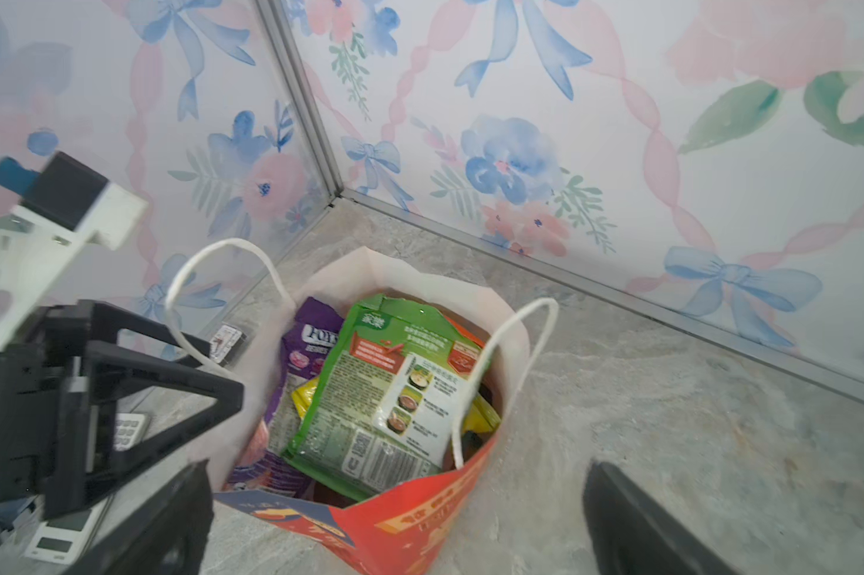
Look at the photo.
- Now find how far the purple plastic packet located at (310, 339) is from the green snack packet located at (369, 441). Tell me briefly.
- About 0.087 m.
- Jaw opening for the green snack packet located at (369, 441)? Tell me briefly.
- Roughly 0.111 m.
- From the camera, how far is the purple plastic packet located at (310, 339)? Tell me briefly.
- That's 0.319 m.
- From this vantage point, how far off is the green snack packet located at (369, 441)? Tell me briefly.
- Around 0.299 m.
